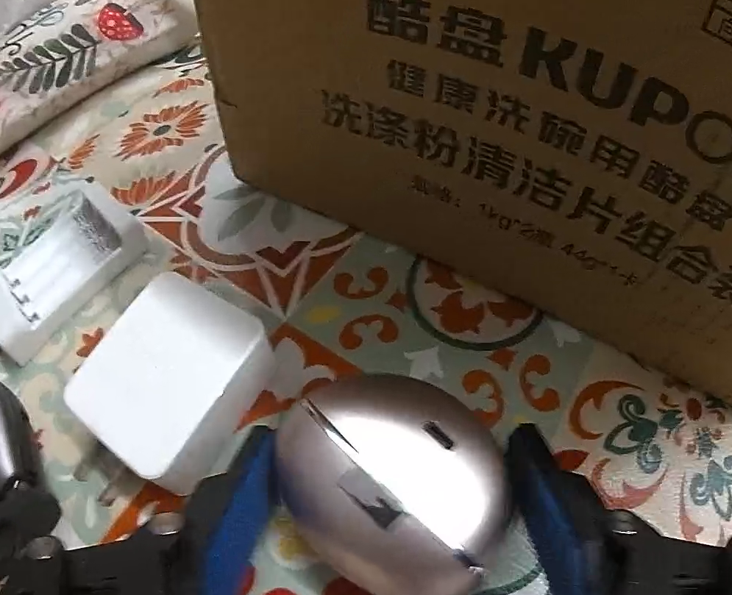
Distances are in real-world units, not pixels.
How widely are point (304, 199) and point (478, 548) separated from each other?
0.426 ft

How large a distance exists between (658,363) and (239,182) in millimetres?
178

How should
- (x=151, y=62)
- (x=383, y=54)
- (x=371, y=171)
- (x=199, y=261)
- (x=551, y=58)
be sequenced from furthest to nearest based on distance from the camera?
(x=151, y=62) > (x=199, y=261) > (x=371, y=171) > (x=383, y=54) > (x=551, y=58)

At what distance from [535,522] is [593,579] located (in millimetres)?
28

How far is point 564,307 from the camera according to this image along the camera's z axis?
135mm

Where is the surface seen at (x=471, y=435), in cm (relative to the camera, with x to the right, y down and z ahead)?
(2.4, 3.2, 9.8)

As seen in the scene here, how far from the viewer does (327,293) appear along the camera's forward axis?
6.02 inches

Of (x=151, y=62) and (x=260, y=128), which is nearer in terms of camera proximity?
(x=260, y=128)

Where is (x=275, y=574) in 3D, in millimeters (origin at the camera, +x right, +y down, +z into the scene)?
(-25, 72, 102)

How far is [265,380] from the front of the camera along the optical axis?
13.1 centimetres

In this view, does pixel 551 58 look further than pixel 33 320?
No

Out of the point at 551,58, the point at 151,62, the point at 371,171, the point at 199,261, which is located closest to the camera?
the point at 551,58

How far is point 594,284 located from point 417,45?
8.1 centimetres

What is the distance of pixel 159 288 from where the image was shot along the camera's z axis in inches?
5.02

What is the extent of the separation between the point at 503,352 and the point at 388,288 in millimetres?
44

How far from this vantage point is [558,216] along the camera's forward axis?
109 millimetres

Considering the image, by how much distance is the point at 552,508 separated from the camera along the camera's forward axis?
0.077 m

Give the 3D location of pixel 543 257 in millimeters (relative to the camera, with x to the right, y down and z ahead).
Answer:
(51, -12, 123)

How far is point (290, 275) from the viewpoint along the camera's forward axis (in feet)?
0.515

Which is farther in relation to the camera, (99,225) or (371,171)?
(99,225)

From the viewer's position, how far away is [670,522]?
103 mm

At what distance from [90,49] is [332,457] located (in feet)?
0.950

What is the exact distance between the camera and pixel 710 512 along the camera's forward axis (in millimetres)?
103
